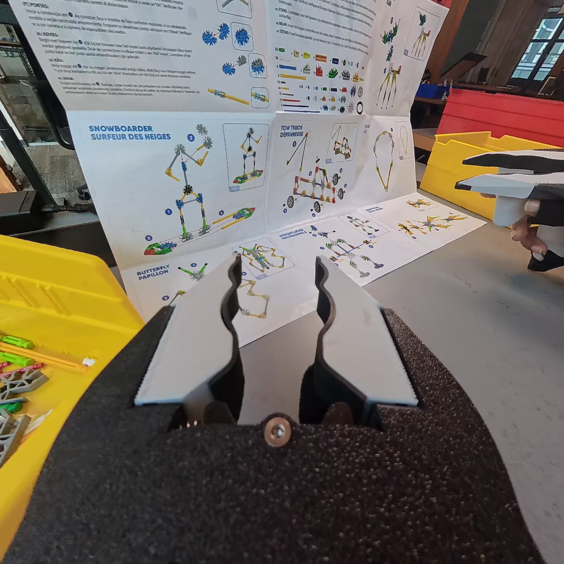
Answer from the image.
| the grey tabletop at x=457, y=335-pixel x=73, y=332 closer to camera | pixel x=73, y=332 |
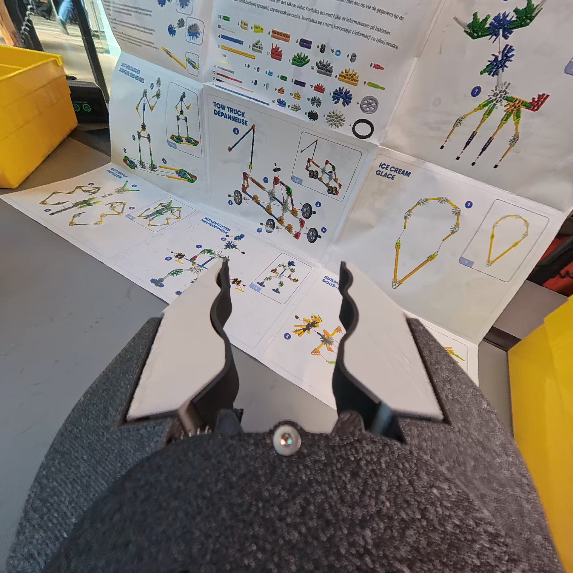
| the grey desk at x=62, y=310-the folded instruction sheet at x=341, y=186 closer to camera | the grey desk |
